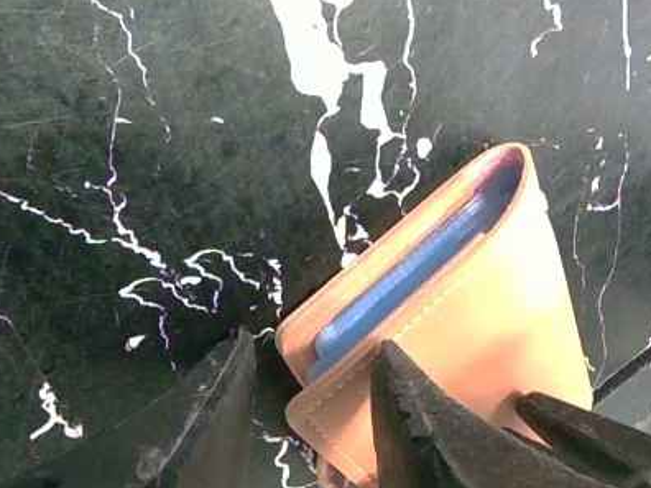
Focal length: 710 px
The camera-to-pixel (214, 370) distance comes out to 0.118 meters.
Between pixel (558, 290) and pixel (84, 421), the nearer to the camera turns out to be pixel (84, 421).
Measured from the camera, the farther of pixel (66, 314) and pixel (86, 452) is pixel (66, 314).
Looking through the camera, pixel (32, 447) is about 0.129 meters away.
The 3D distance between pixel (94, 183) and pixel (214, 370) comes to 0.036 meters.
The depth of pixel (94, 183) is 0.113 meters.
